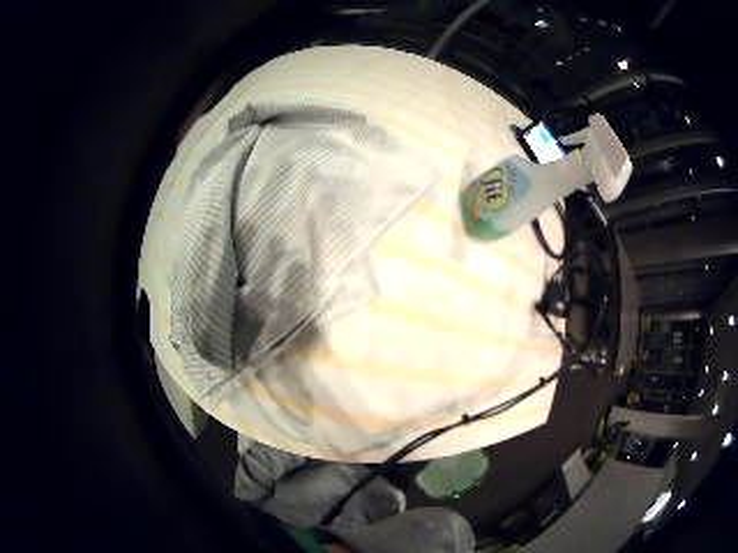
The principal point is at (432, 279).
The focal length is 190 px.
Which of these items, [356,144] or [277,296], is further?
[356,144]

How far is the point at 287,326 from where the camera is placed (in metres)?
0.120

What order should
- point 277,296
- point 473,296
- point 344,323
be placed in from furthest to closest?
1. point 473,296
2. point 344,323
3. point 277,296

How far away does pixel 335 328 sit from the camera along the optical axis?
0.167 meters

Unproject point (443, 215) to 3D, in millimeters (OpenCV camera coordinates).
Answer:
(14, -80, 232)

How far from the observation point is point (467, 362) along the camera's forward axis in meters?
0.225

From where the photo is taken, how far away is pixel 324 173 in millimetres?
159

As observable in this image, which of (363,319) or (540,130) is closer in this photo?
(363,319)

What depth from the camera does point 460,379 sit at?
0.219 meters

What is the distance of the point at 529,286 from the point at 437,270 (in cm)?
16.6

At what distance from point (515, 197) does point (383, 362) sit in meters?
0.220

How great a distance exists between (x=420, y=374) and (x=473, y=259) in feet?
0.515

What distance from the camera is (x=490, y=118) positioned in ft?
1.062

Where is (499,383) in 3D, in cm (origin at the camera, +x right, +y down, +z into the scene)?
(10.0, 15.8, 24.5)

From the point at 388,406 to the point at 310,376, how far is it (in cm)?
9.2

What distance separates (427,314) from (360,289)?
82mm

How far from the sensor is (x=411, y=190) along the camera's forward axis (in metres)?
0.192

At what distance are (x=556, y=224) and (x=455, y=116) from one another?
326 mm

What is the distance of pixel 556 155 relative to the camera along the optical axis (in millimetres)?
303

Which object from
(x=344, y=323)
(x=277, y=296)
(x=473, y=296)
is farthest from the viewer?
(x=473, y=296)

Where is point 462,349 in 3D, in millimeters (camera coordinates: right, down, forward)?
(37, 88, 223)

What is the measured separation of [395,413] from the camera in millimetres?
181

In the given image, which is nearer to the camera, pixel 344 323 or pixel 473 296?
pixel 344 323
